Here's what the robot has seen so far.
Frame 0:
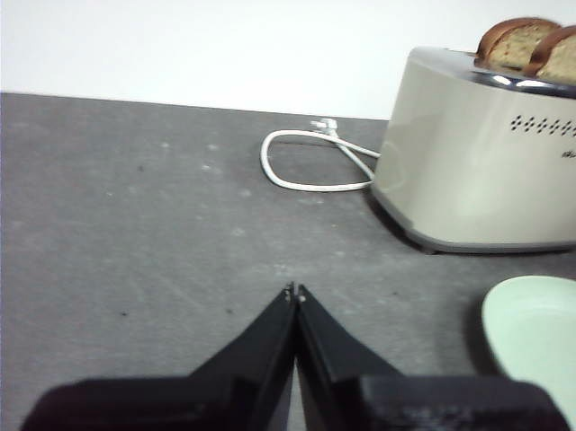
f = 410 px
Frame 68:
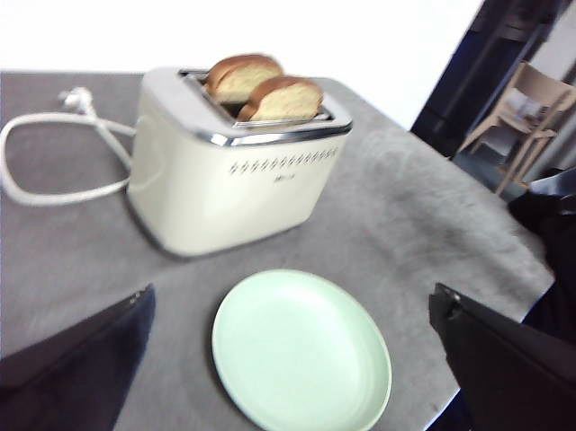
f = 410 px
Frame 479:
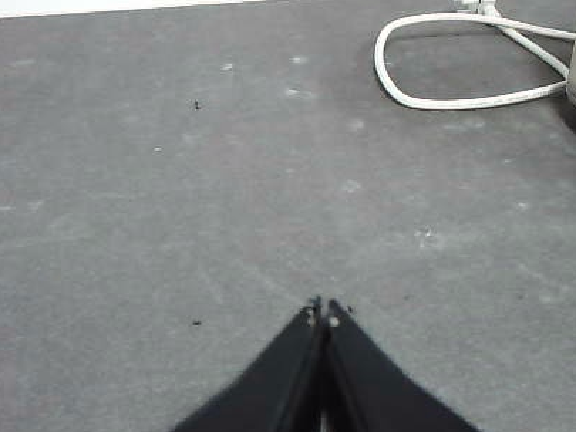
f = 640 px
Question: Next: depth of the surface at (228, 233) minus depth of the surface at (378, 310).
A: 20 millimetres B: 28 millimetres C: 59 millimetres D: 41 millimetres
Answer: C

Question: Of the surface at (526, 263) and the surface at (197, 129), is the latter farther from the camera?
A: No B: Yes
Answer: B

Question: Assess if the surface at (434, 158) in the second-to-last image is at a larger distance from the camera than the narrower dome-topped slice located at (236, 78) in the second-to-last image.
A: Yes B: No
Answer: A

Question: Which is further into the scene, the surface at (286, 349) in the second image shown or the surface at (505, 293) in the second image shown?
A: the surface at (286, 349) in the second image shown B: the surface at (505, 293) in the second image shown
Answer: B

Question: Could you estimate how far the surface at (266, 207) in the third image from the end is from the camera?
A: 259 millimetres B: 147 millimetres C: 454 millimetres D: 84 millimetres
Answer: C

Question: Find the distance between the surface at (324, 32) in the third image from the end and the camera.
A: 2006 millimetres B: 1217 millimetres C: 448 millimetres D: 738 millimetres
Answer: D

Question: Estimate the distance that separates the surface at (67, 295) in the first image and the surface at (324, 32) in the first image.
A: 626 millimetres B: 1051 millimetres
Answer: A

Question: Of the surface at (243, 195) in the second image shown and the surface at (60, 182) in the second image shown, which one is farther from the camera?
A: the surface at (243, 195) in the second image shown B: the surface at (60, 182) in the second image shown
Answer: B

